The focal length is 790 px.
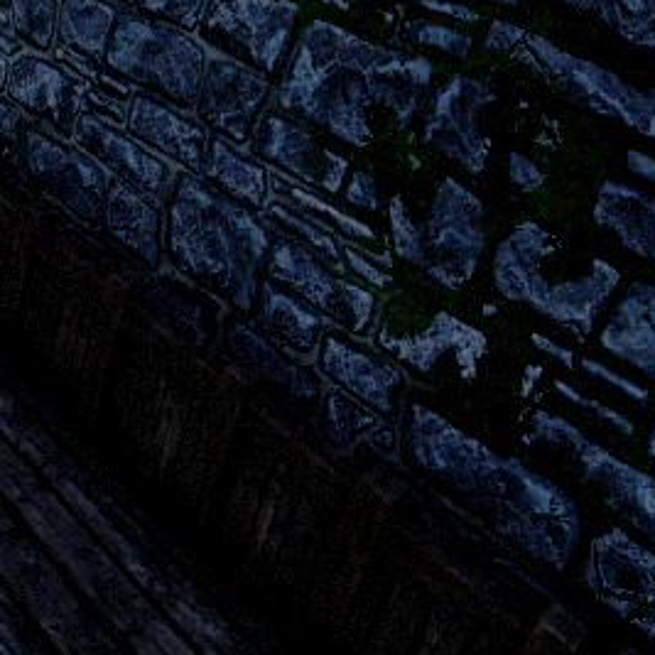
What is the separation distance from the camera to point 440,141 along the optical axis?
353cm

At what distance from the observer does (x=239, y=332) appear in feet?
15.1

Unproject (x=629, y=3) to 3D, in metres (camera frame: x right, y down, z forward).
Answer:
(1.20, -1.29, 2.86)

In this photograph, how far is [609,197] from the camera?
3090 mm

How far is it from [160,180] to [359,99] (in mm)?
1576

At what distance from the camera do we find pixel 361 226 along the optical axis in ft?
12.8

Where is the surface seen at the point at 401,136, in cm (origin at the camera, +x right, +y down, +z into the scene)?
(36, -94, 366)

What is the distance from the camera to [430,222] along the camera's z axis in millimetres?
3654

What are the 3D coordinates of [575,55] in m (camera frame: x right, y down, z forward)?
(1.03, -1.14, 3.04)

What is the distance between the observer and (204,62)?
4386mm

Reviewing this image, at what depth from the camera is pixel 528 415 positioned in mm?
3544

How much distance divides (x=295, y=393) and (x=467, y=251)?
136 cm

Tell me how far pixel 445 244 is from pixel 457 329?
1.33 ft

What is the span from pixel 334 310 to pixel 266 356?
0.59 metres

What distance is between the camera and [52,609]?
13.3ft

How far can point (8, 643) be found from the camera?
3866 millimetres
